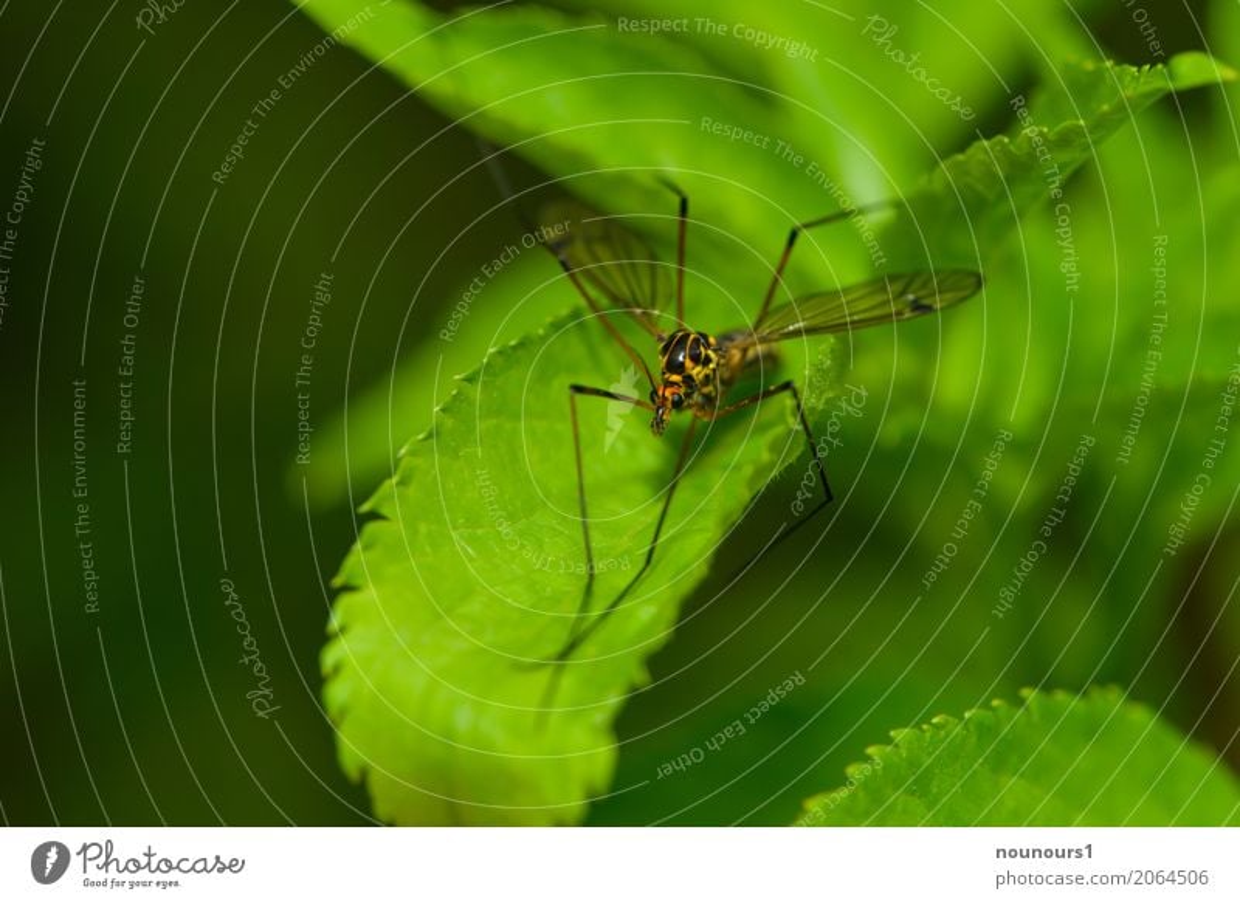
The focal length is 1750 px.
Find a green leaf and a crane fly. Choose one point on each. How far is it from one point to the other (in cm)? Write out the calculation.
Green leaf: pixel (520, 586), depth ~ 8.9 cm
Crane fly: pixel (710, 353), depth ~ 9.8 cm
Gap in the image plane ~ 1.6 cm
Depth gap = 9.8 - 8.9 = 0.9 cm
Straight-line distance = sqrt(gap in the image plane**2 + depth gap**2) = sqrt(1.6**2 + 0.9**2) = 1.8 cm
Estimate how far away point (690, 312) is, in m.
0.102
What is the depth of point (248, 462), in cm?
11.7
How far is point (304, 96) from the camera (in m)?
0.116
